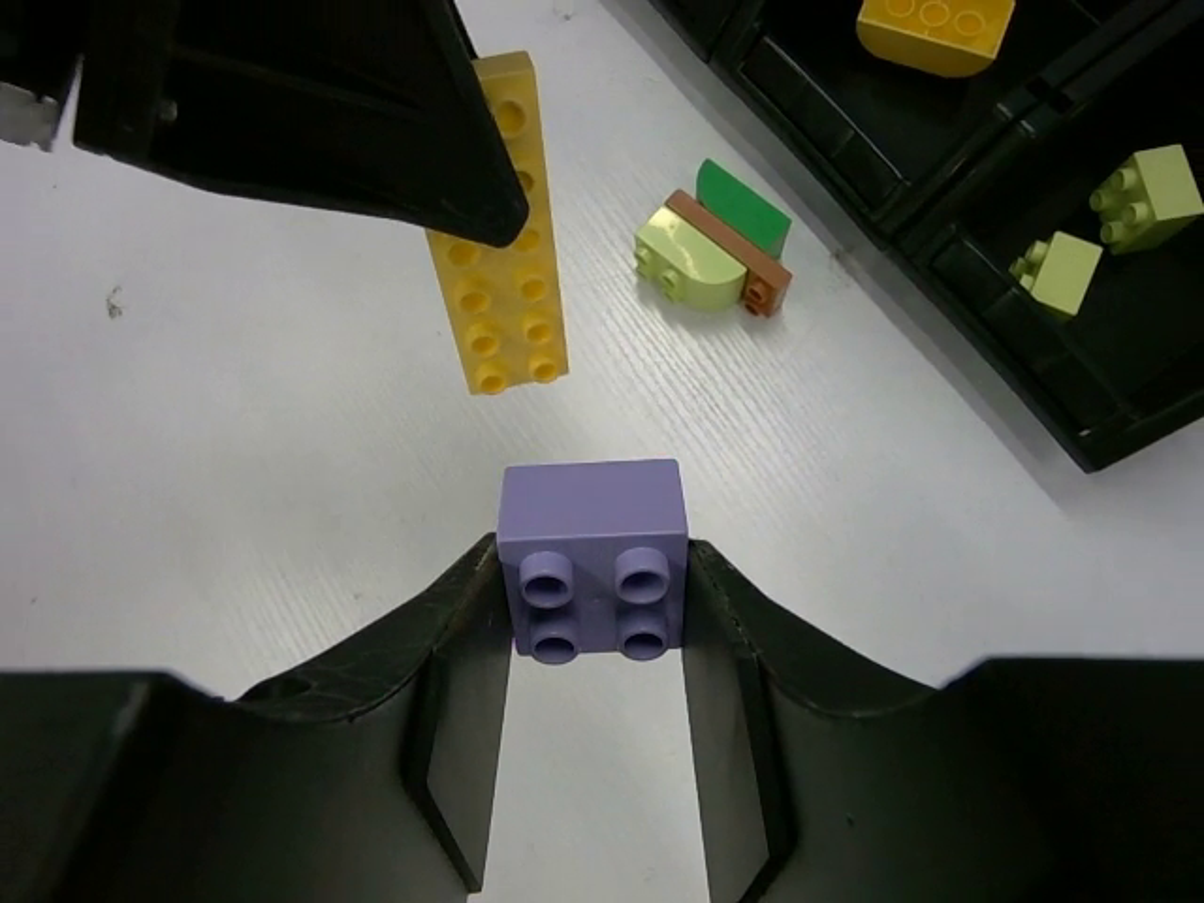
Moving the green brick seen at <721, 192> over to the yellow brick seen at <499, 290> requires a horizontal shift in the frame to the left.
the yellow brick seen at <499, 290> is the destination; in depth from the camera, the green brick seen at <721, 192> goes closer
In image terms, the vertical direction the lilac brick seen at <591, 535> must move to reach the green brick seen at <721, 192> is up.
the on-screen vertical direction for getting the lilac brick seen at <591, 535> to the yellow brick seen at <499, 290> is up
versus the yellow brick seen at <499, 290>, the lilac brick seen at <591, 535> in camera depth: closer
